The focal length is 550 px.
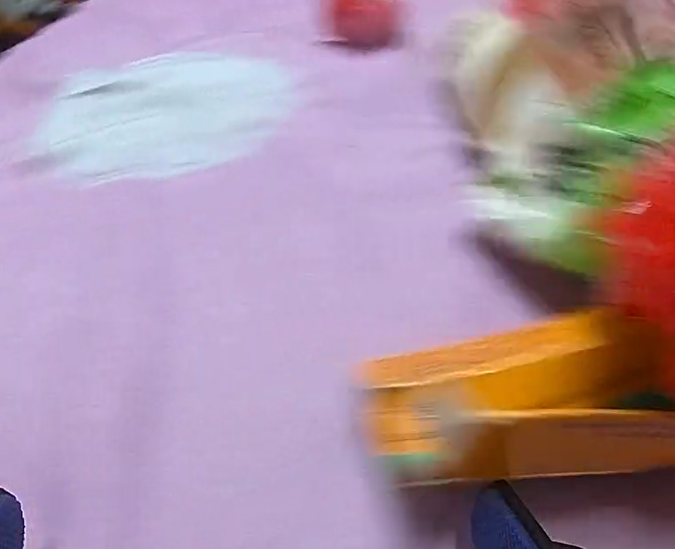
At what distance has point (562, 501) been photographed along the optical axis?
0.12 m

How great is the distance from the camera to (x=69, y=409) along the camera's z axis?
139 millimetres

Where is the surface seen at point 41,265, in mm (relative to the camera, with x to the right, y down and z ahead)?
(-110, -6, 183)

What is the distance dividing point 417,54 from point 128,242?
0.21 metres

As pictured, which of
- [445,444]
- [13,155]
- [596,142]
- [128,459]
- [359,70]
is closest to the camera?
[445,444]

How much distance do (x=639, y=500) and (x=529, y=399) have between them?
54 mm

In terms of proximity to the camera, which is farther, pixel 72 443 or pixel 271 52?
pixel 271 52

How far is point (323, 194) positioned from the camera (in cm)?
21.1

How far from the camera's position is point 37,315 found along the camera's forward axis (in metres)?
0.17

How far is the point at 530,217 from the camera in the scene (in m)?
0.17

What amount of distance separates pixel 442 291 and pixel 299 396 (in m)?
0.06

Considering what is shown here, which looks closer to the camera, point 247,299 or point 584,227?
point 584,227

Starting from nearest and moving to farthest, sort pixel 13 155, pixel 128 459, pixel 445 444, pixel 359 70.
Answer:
1. pixel 445 444
2. pixel 128 459
3. pixel 13 155
4. pixel 359 70

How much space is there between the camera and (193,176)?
0.22 m

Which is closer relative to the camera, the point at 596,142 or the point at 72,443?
the point at 72,443

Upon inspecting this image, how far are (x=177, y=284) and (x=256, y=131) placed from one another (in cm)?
10.1

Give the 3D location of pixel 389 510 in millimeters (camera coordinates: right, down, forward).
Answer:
(14, 56, 123)

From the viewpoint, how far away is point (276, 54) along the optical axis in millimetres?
314

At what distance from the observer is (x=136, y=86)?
11.21 inches

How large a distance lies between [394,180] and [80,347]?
0.13 m

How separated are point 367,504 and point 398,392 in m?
0.03

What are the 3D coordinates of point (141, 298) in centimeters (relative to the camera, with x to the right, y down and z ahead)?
(-6.4, 0.7, 17.2)

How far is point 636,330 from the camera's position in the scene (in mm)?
114
